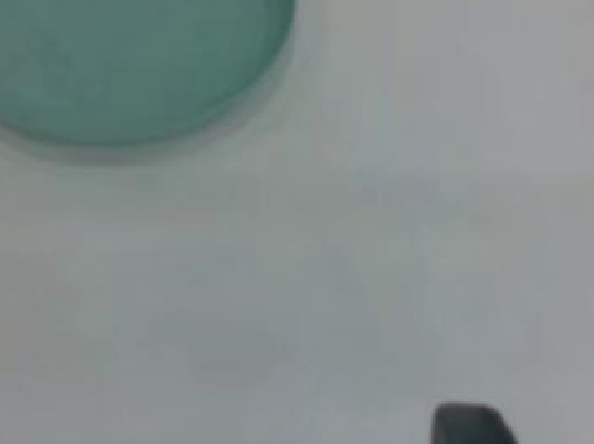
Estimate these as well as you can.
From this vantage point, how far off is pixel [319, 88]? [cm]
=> 55.2cm
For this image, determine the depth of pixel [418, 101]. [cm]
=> 55.4cm
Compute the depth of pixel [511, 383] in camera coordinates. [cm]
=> 47.2cm
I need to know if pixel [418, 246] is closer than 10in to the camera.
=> no
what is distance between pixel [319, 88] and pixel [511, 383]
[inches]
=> 7.4in
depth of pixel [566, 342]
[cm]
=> 48.6cm
